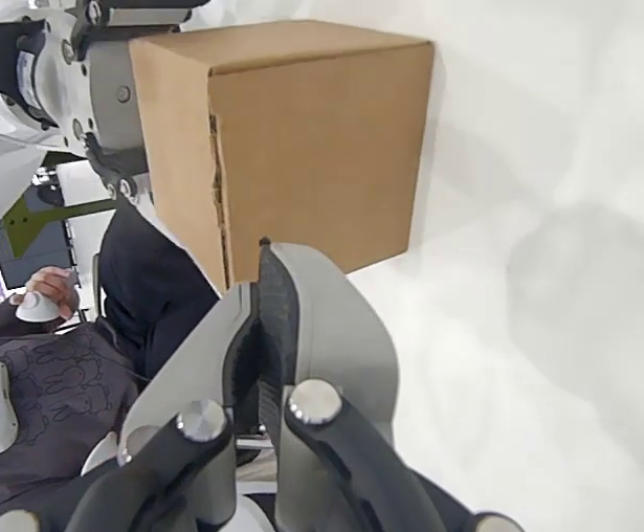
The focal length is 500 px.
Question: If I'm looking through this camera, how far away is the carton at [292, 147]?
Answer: 16.1 cm.

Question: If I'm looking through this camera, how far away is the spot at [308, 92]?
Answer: 15.5 cm.

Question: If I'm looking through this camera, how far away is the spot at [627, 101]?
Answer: 12.3 cm.

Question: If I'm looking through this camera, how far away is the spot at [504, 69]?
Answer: 15.0 cm.

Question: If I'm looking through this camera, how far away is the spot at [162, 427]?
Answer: 8.2 cm.

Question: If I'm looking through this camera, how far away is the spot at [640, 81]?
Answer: 12.0 cm.

